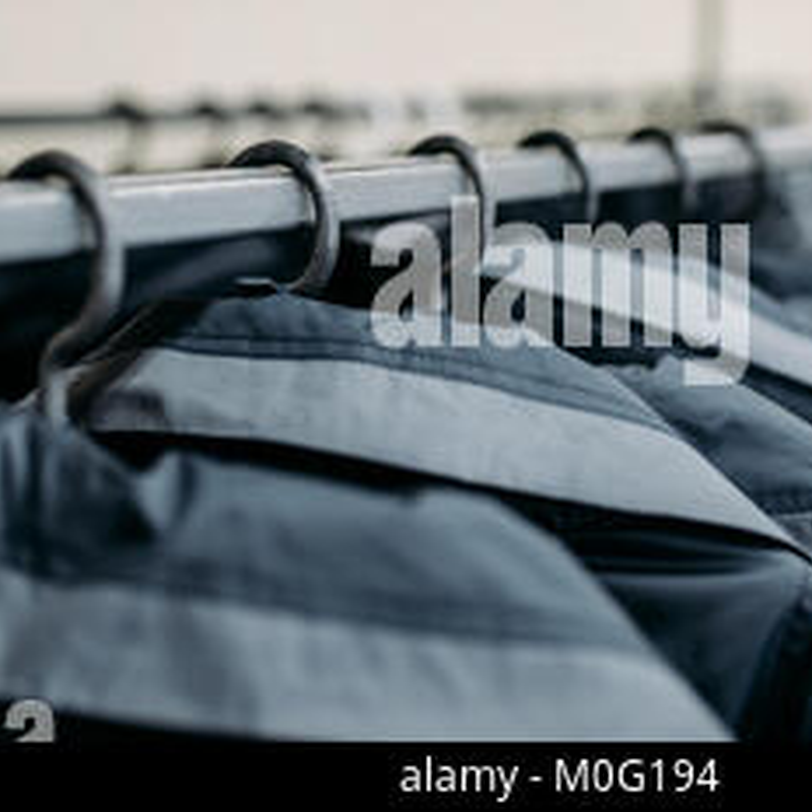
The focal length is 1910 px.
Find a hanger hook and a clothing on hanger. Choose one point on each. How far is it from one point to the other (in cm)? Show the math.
Hanger hook: pixel (99, 271), depth ≈ 62.1 cm
Clothing on hanger: pixel (537, 470), depth ≈ 66.4 cm
Difference in the image plane ≈ 15.7 cm
Depth difference = 66.4 - 62.1 = 4.3 cm
Straight-line distance = √(difference in the image plane² + depth difference²) = √(15.7² + 4.3²) = 16.3 cm
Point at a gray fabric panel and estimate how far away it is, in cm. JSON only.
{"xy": [425, 432], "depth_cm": 65.6}
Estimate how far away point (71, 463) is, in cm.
61.3
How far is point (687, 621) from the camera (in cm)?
66.7
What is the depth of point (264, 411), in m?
0.66
